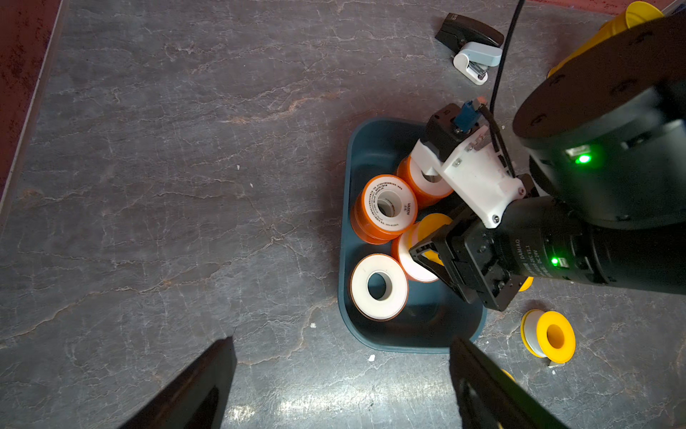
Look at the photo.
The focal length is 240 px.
Prompt: Along the approach direction, how far is the orange-sided roll at (430, 191) past the fingertips in centimeters?
Response: 21.2 centimetres

Prompt: Estimate the left/right move needed to align the gripper with the orange-sided roll at (430, 191). Answer in centimeters.
Response: right: 11.0 centimetres

